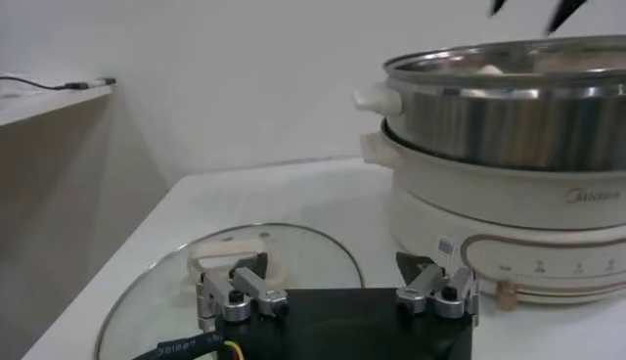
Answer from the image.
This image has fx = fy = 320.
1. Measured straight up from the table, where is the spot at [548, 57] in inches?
The spot at [548, 57] is 7.6 inches above the table.
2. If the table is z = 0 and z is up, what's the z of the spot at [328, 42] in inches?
The spot at [328, 42] is 9.3 inches above the table.
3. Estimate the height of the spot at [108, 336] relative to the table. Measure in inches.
Relative to the table, the height of the spot at [108, 336] is 0.0 inches.
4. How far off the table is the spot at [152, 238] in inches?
Measured up from the table, the spot at [152, 238] is at 0.0 inches.
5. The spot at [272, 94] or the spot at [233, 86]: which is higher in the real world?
Of the spot at [272, 94] and the spot at [233, 86], the spot at [233, 86] is higher.
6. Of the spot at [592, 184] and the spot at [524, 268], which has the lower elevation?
The one that's lower is the spot at [524, 268].
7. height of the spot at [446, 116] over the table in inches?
The spot at [446, 116] is 7.2 inches above the table.
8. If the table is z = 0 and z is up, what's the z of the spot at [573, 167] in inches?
Measured up from the table, the spot at [573, 167] is at 5.9 inches.
